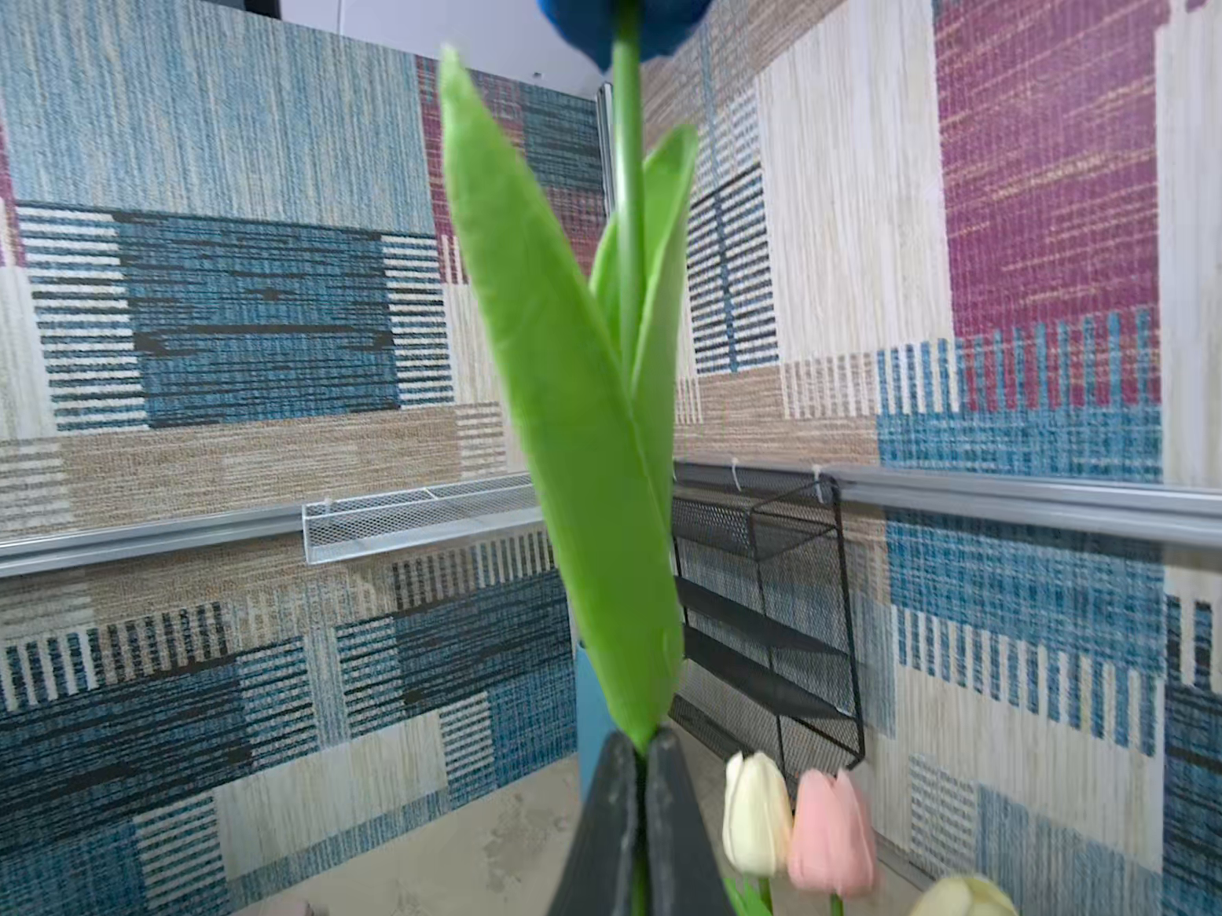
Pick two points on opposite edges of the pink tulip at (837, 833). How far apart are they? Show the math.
Actual size ≈ 3.1 cm
Edge pixels: (792, 833), (872, 833)
Apparent size = 872 − 792 = 80 px
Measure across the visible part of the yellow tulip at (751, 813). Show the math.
Actual size ≈ 2.8 cm
Edge pixels: (725, 812), (792, 817)
Apparent size = √((792 − 725)² + (817 − 812)²) = 67 px
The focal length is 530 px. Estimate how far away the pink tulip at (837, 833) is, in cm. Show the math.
Depth = focal length × actual size / apparent size = 530 × 3.1 / 80 = 20.5 cm
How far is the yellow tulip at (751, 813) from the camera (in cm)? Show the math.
Depth = focal length × actual size / apparent size = 530 × 2.8 / 67 = 22.1 cm
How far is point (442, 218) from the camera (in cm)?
72.8
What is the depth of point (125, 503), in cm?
57.0
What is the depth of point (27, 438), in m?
0.53
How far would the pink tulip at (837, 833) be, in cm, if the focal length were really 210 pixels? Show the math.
Depth = focal length × actual size / apparent size = 210 × 3.1 / 80 = 8.1 cm
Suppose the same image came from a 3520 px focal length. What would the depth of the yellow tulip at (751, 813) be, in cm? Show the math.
Depth = focal length × actual size / apparent size = 3520 × 2.8 / 67 = 147.1 cm
